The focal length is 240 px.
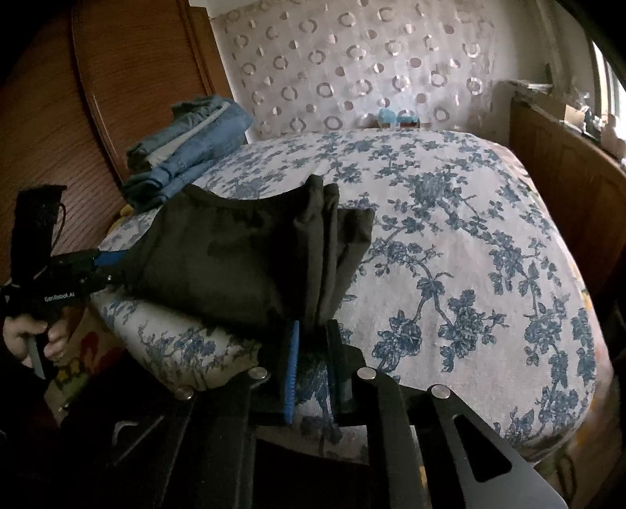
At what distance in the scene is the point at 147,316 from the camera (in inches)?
6.79

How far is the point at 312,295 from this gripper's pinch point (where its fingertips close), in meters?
0.02

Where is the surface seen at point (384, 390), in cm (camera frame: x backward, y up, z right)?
(-6.7, -3.8, 2.3)

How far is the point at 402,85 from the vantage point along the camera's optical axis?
1353 millimetres

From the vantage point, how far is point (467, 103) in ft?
3.99

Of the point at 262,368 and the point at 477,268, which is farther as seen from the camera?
the point at 477,268

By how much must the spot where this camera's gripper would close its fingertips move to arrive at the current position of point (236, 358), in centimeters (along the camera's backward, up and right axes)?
(-0.9, -1.9, -4.8)

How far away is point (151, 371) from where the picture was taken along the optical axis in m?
0.15

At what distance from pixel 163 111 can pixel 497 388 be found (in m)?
1.27

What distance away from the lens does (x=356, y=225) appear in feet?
0.58

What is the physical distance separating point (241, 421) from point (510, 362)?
128mm

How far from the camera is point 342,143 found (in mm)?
374

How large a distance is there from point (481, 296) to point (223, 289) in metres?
0.17

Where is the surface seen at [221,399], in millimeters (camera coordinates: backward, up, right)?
(-62, -40, -27)

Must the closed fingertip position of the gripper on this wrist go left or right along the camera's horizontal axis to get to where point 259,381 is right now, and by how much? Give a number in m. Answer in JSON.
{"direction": "left", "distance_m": 0.018}

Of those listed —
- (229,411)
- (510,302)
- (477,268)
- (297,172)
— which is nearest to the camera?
(229,411)

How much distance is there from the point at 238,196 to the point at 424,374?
11.33 inches

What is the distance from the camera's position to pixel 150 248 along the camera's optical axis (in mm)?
191

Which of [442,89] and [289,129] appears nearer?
[442,89]

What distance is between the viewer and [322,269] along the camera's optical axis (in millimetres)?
148

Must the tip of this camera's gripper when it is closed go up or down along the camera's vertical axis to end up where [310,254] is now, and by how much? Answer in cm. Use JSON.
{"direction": "up", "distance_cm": 4.5}

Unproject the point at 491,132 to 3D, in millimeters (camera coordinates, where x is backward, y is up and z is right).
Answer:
(-1284, 1058, 1393)

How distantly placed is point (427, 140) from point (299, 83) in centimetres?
180.4

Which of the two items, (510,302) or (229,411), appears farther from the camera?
(510,302)

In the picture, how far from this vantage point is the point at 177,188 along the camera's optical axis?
0.36m

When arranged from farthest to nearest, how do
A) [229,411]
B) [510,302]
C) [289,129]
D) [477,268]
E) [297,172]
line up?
[289,129] → [297,172] → [477,268] → [510,302] → [229,411]

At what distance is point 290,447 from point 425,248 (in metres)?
0.15
